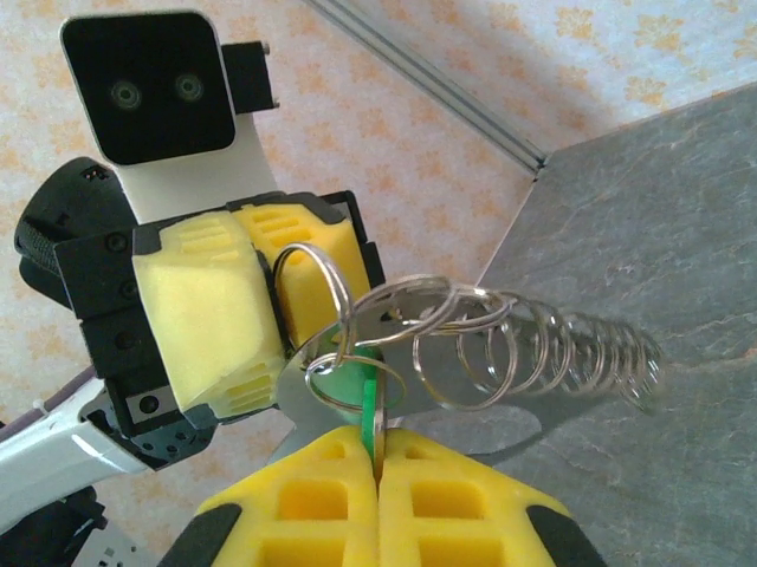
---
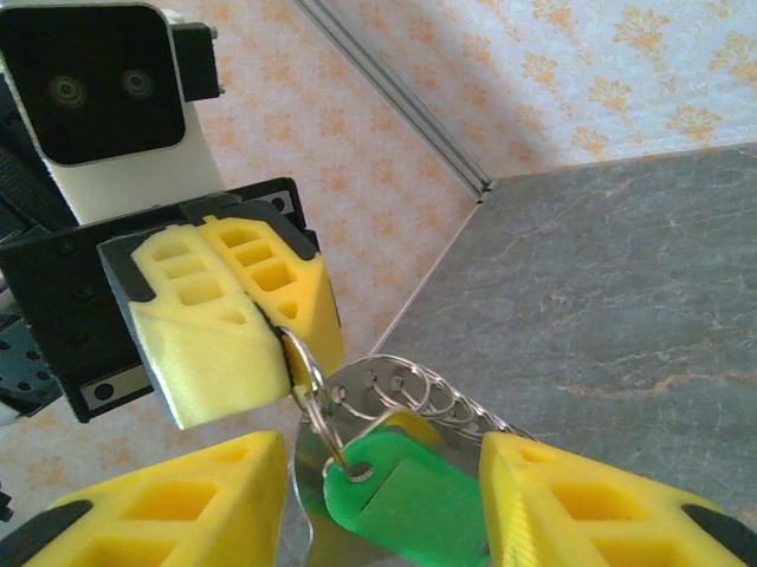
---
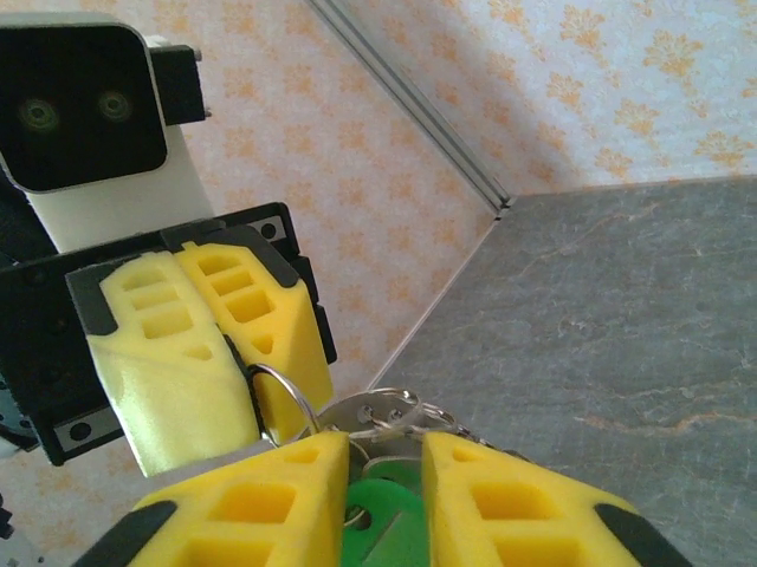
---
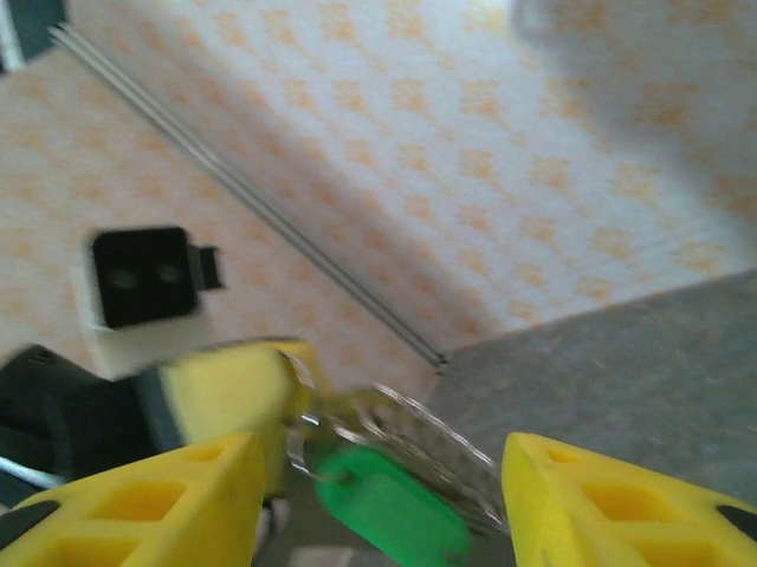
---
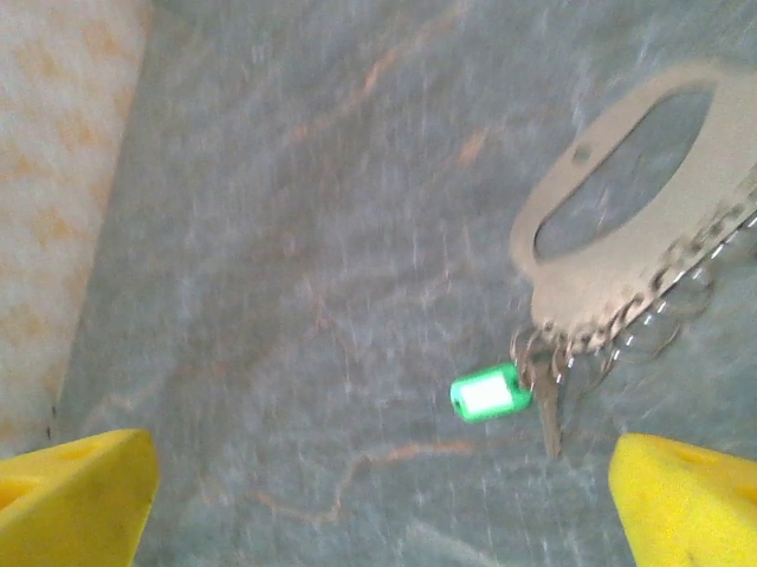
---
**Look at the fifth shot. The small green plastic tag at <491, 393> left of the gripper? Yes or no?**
No.

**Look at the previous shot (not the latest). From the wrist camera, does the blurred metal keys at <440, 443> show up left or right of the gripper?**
Should be right.

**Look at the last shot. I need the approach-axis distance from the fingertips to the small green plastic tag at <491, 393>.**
The small green plastic tag at <491, 393> is 10 centimetres ahead.

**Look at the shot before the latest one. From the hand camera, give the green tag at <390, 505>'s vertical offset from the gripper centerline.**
Approximately 4 centimetres down.

